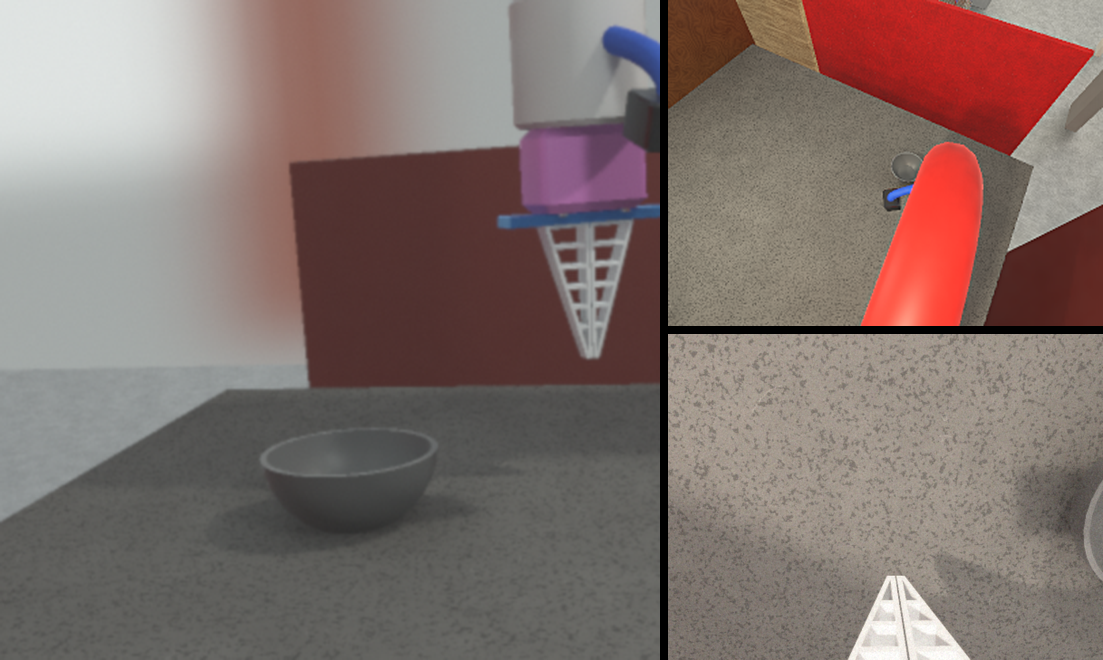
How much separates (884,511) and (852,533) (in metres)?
0.023

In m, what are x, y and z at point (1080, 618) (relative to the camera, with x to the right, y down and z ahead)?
(0.130, 0.081, 0.212)

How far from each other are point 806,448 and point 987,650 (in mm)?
179

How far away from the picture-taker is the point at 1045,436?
0.176m

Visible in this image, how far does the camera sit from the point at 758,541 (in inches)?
7.05

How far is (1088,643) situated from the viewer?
218 mm

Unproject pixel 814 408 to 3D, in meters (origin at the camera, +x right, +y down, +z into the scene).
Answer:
(-0.038, -0.047, 0.161)

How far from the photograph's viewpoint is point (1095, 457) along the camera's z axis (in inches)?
7.14

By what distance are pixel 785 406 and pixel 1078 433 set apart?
0.161 meters

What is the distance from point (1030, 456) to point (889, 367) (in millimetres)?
93

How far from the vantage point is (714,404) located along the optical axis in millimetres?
157

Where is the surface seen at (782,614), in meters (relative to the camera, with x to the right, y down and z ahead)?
(-0.066, 0.075, 0.194)

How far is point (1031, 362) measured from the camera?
0.164 meters

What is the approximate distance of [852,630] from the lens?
0.660 ft

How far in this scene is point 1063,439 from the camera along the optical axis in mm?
177

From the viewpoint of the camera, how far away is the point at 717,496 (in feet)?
0.558

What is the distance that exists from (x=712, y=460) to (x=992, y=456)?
155 mm
